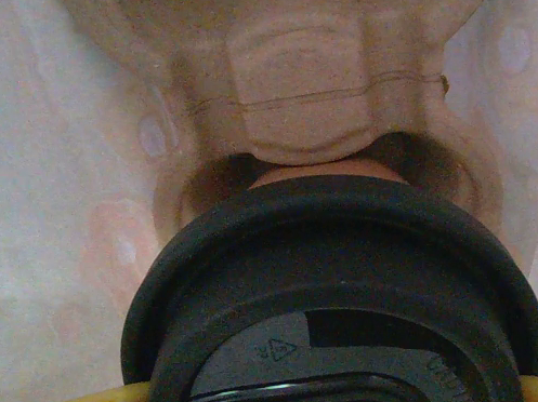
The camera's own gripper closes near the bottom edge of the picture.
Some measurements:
how should the end effector move to reach the takeout coffee seen at <331, 345>, relative to itself

About 0.1 centimeters left, 2.3 centimeters up and 1.1 centimeters back.

